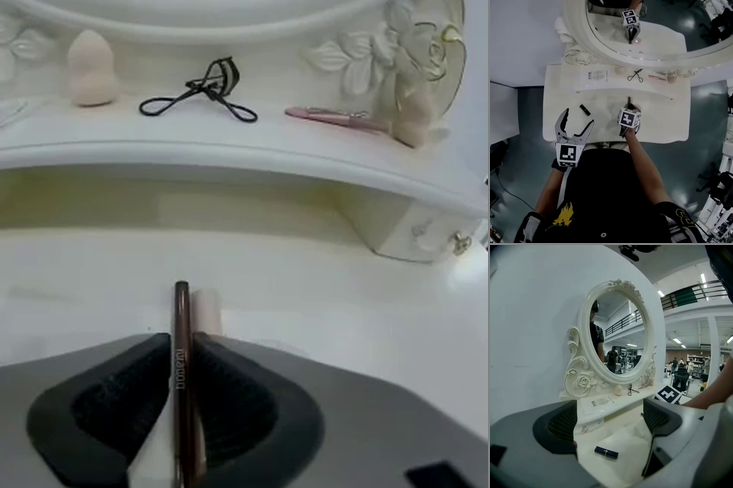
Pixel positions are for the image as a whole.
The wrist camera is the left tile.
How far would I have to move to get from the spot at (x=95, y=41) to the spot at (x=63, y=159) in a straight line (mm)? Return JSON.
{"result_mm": 109}
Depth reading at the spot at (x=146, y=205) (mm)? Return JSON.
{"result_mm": 198}
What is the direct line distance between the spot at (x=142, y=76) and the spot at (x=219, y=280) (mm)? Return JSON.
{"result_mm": 184}
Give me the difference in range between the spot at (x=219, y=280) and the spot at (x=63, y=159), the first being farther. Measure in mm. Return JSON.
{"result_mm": 75}
